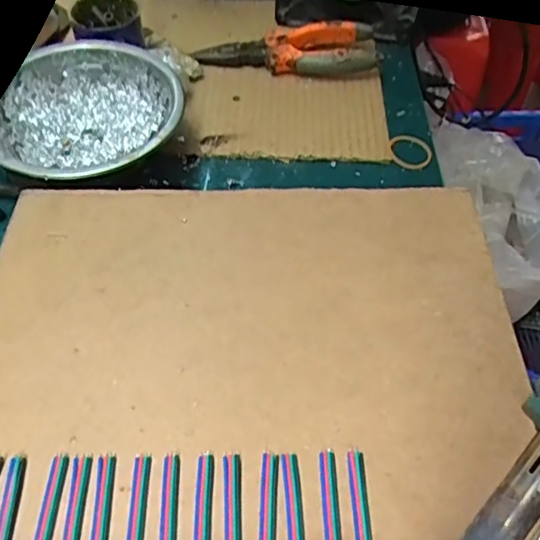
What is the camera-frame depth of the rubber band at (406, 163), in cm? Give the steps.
Edges: (391, 152), (432, 152)
Actual size parallel to the image plane ≈ 2.9 cm
Size in the image = 432 - 391 = 41 px
Focal length ≈ 560 px
Distance from the camera = focal length * actual size / size in the image = 560 * 2.9 / 41 = 39.6 cm
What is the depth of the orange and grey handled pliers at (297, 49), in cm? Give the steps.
Edges: (191, 54), (378, 54)
Actual size parallel to the image plane ≈ 14.8 cm
Size in the image = 378 - 191 = 187 px
Distance from the camera = focal length * actual size / size in the image = 560 * 14.8 / 187 = 44.3 cm
